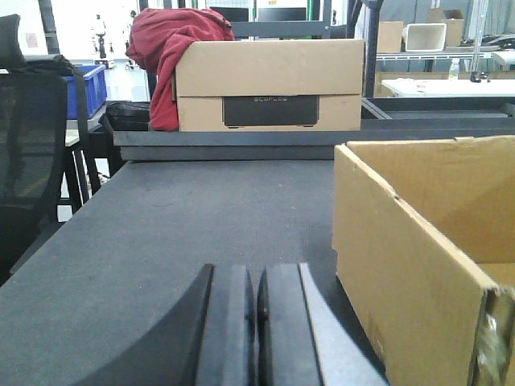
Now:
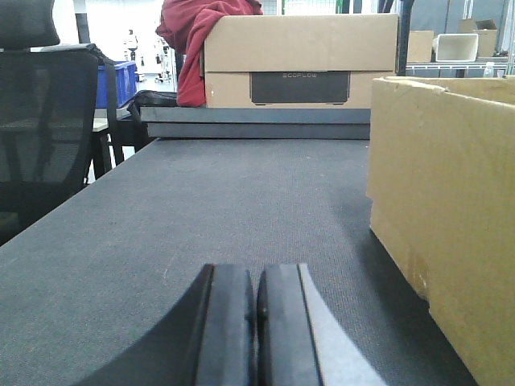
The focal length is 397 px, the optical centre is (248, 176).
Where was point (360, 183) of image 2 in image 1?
[328, 217]
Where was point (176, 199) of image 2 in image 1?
[153, 243]
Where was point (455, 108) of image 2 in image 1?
[402, 220]
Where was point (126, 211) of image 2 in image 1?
[104, 260]
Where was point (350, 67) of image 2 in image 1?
[319, 92]
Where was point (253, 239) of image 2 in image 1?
hidden
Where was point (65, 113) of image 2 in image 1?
[36, 136]
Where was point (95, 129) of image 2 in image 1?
[67, 143]
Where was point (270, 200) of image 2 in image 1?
[244, 241]
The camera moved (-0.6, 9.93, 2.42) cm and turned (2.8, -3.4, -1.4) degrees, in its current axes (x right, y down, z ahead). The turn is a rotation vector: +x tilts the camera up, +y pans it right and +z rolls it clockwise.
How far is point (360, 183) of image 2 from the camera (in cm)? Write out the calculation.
Same point in image 1: (328, 217)
Lens distortion: small
Without the rotation = (328, 217) rotated by (-2.8, 3.4, 1.4) degrees = (352, 240)
Disparity in y = 240 - 183 = 57 px
Pixels from centre = 240 - 176 = 64 px
Depth = (focal length * move down - pixels from centre * move ahead) / disparity = (397 * 9.93 - 64 * 2.42) / 57 = (3942.21 - 154.88) / 57 = 3787.33 / 57 = 66.4 cm
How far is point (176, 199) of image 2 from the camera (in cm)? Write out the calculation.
Same point in image 1: (153, 243)
Lens distortion: small
Without the rotation = (153, 243) rotated by (-2.8, 3.4, 1.4) degrees = (175, 260)
Disparity in y = 260 - 199 = 61 px
Pixels from centre = 260 - 176 = 84 px
Depth = (focal length * move down - pixels from centre * move ahead) / disparity = (397 * 9.93 - 84 * 2.42) / 61 = (3942.21 - 203.28) / 61 = 3738.93 / 61 = 61.3 cm
